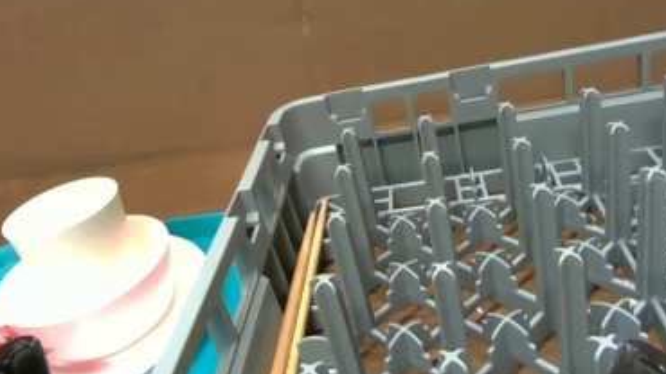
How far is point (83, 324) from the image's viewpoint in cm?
35.7

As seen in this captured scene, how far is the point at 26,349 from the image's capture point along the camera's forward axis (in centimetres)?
9.0

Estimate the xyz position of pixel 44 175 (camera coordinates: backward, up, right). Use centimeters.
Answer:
(-73.5, 1.5, -36.7)

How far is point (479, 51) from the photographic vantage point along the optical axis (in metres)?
0.571

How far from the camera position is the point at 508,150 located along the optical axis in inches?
16.90

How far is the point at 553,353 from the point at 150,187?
0.452m

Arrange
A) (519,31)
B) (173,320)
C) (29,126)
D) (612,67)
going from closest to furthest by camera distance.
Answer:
(173,320)
(612,67)
(519,31)
(29,126)

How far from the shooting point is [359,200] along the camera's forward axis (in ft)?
1.303

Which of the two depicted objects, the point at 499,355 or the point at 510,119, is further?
the point at 510,119

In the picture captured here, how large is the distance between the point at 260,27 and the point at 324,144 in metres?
0.203

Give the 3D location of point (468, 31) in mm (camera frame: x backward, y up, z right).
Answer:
(-563, 152, 132)

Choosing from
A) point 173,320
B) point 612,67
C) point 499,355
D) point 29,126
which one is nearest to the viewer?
point 499,355

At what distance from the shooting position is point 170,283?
0.396 metres

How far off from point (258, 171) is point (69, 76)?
0.408 metres

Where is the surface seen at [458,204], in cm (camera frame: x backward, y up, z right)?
(-44.0, -1.2, 9.3)

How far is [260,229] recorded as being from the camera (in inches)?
13.79

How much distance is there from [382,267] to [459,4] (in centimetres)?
28.6

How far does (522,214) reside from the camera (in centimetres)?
39.3

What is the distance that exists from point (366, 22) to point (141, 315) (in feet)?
1.159

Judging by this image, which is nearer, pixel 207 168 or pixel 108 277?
pixel 108 277

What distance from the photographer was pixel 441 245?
1.124 feet

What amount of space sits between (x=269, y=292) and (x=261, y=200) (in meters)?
0.058
